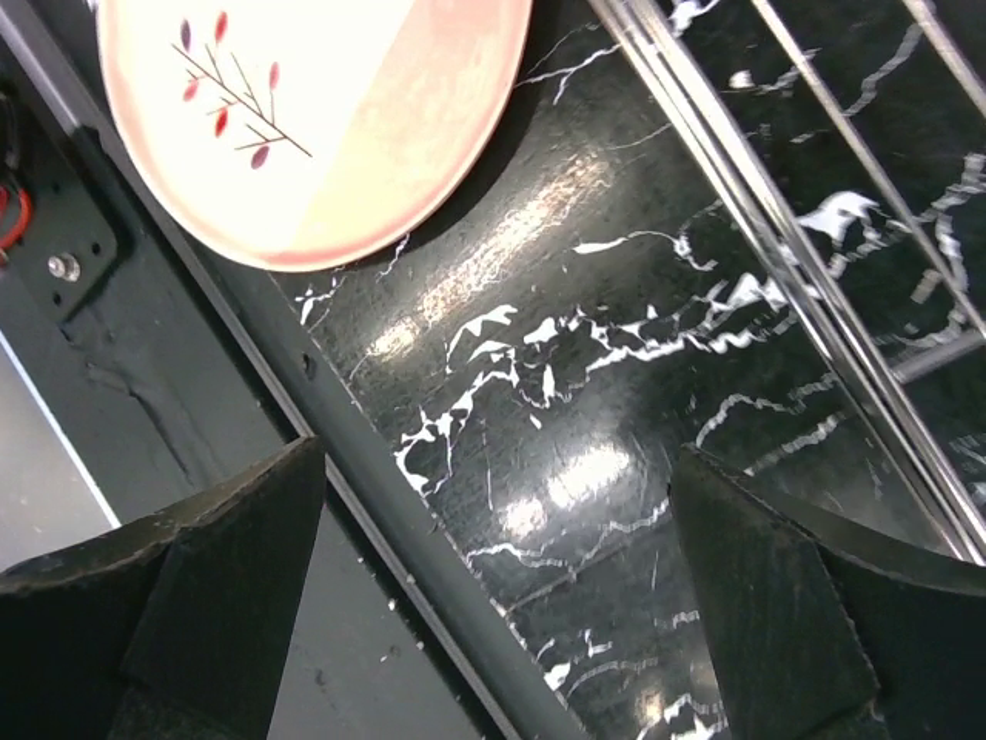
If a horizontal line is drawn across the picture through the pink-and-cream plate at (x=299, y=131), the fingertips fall below it.
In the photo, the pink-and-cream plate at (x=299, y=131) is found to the left of the gripper.
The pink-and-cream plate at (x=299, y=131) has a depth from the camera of 25.7 cm.
